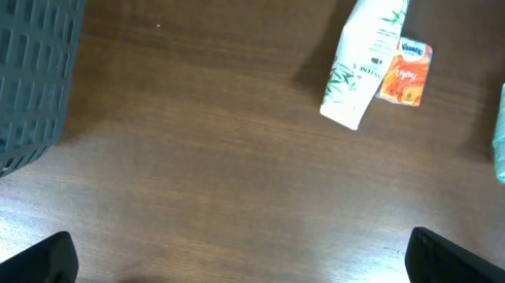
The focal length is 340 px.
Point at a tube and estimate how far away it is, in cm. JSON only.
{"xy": [374, 23], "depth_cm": 38.5}
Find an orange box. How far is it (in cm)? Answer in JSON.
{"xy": [402, 86], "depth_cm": 40.0}
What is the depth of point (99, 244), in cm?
41.9
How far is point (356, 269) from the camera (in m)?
0.43
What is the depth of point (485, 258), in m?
0.44
